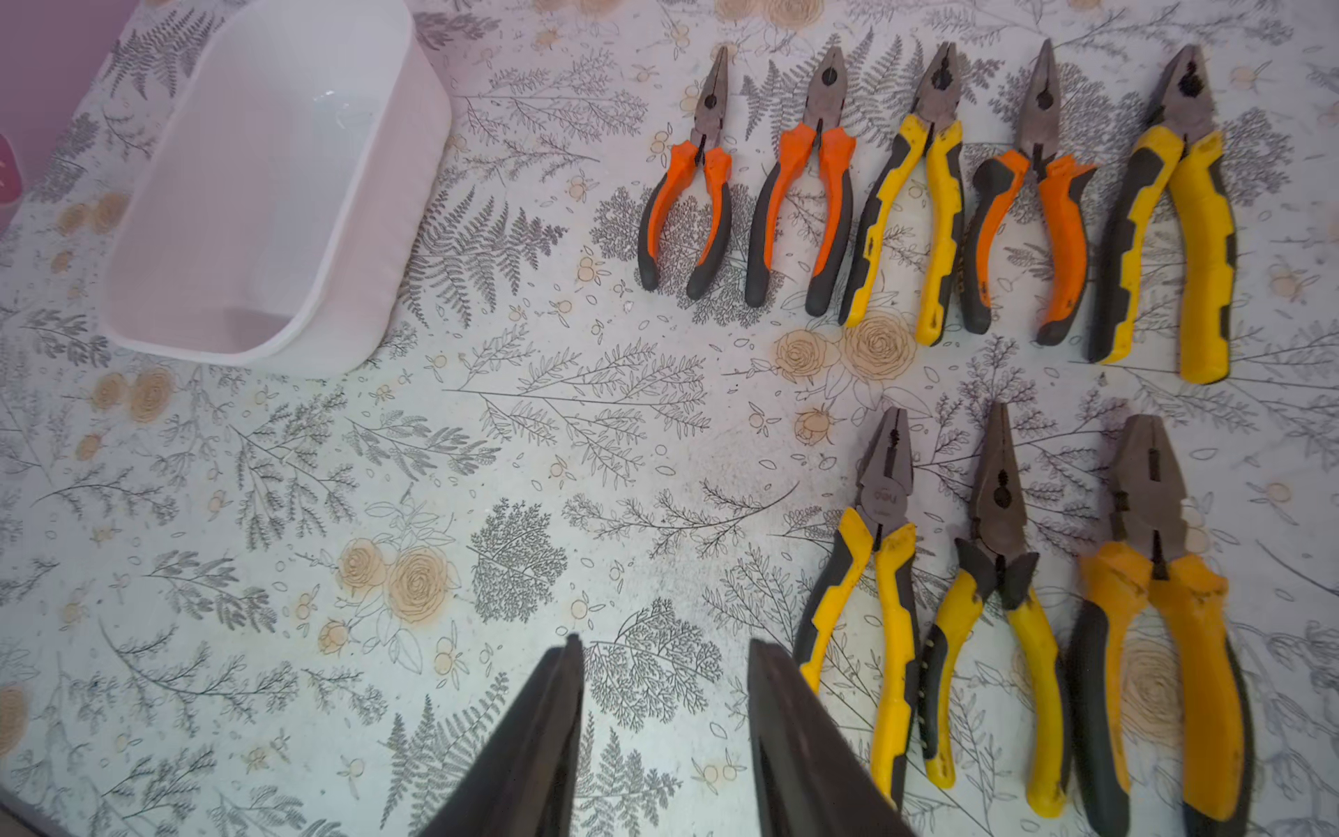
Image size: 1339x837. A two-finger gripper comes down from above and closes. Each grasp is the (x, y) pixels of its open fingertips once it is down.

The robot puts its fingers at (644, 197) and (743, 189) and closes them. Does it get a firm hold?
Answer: Yes

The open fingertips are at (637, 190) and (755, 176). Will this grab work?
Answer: Yes

